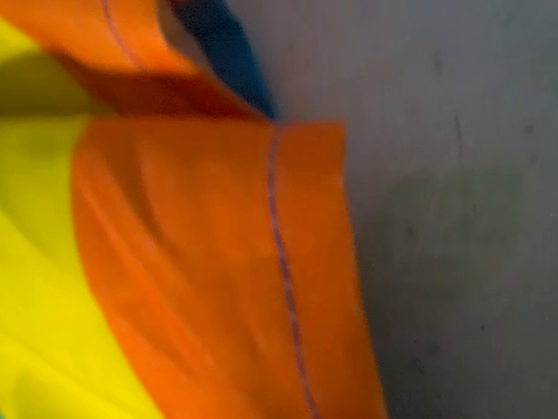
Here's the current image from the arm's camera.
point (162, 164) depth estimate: 7.4 cm
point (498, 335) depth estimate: 8.2 cm
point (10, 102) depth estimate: 10.6 cm
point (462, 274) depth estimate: 8.5 cm
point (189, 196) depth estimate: 7.2 cm
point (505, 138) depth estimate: 7.7 cm
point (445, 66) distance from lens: 8.2 cm
